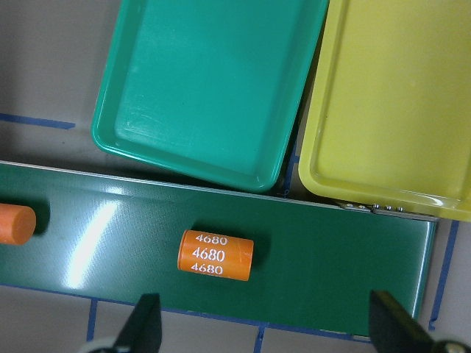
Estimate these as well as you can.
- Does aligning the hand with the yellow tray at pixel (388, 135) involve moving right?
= yep
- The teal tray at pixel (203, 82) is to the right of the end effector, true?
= nope
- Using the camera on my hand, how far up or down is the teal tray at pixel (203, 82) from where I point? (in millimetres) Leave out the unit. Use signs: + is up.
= +150
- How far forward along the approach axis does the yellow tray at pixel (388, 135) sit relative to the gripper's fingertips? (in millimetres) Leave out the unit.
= 309
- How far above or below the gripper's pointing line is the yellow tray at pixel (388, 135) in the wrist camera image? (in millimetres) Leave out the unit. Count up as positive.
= +79
